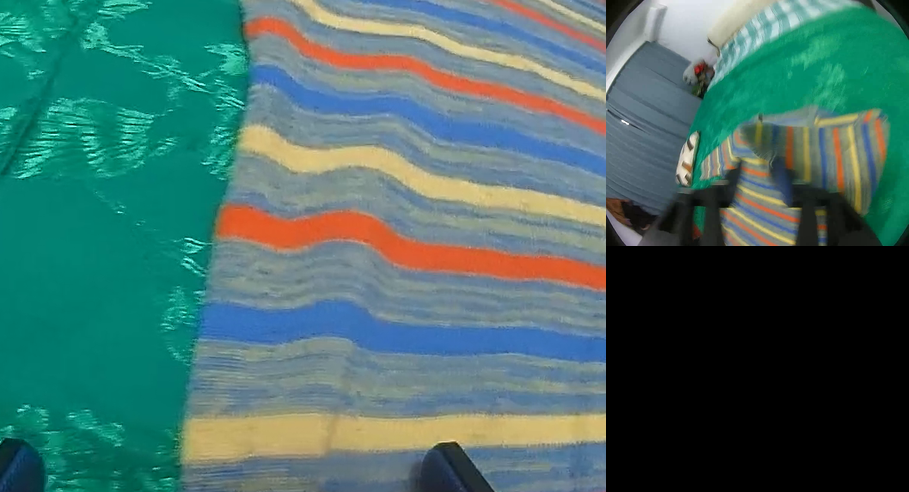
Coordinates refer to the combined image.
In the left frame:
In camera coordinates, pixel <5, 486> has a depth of 8.0 cm.
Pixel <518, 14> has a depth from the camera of 24.6 cm.
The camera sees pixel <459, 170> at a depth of 17.2 cm.
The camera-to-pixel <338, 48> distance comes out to 18.9 cm.
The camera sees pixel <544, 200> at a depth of 17.6 cm.
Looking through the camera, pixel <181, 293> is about 12.9 cm away.
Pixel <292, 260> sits 13.7 cm from the camera.
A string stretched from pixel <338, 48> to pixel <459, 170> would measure 6.3 cm.
